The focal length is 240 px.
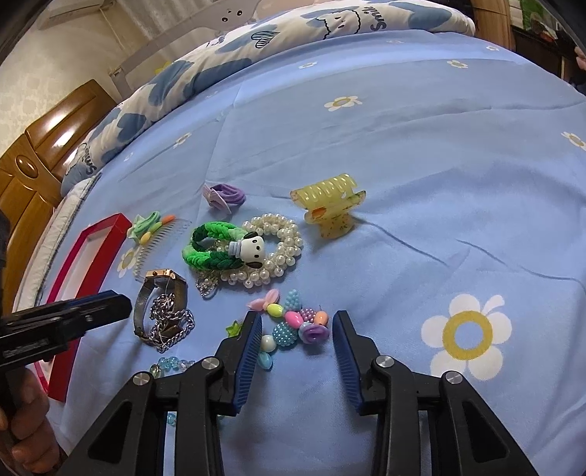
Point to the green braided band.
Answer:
(209, 244)

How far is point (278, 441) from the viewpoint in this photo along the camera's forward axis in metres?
0.084

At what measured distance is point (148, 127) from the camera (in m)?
0.751

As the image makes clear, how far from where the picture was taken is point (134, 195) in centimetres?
36.8

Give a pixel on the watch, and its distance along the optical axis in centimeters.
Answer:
[161,304], 16.9 centimeters

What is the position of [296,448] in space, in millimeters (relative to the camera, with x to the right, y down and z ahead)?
(1, 97, 79)

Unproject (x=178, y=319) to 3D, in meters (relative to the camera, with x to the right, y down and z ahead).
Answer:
(-0.086, 0.059, 0.155)

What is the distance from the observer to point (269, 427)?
9.1 centimetres

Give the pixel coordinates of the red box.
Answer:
(93, 262)

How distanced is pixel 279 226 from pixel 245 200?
0.223ft

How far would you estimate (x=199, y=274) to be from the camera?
0.576 feet

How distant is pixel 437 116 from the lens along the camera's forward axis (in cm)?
20.3

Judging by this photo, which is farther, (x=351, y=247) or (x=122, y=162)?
(x=122, y=162)

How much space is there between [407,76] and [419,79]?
0.026 m

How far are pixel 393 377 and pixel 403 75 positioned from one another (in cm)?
42.5

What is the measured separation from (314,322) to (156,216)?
248 mm

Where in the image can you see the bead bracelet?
(292,325)

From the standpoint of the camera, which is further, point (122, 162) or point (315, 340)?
point (122, 162)

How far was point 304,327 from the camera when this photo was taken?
0.105 metres

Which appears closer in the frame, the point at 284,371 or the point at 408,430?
the point at 408,430

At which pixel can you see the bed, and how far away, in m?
(427, 165), 0.164 m

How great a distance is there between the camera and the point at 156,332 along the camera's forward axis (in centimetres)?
15.5
